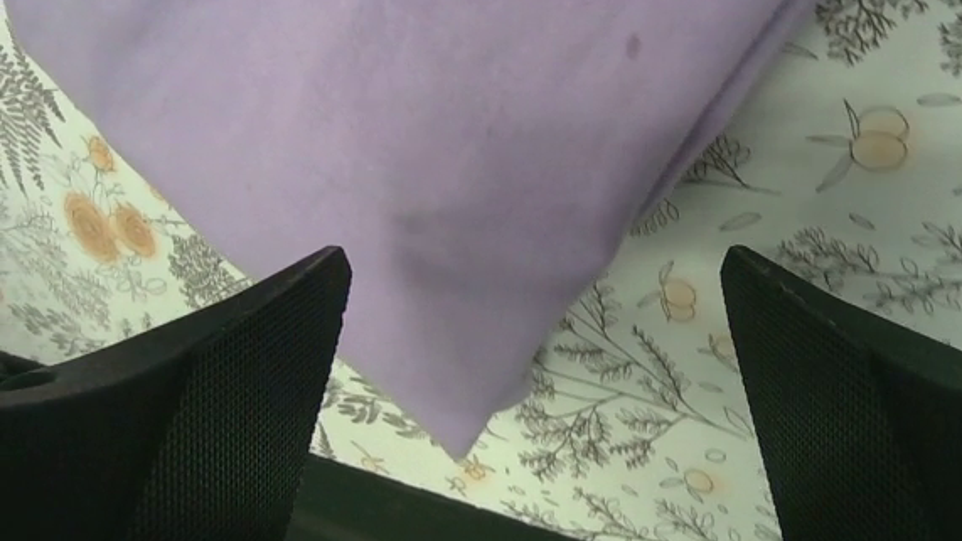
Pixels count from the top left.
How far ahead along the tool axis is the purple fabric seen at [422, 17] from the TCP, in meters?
about 0.048 m

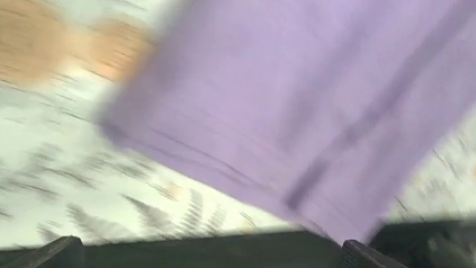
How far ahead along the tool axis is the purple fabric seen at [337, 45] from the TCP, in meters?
about 0.136 m

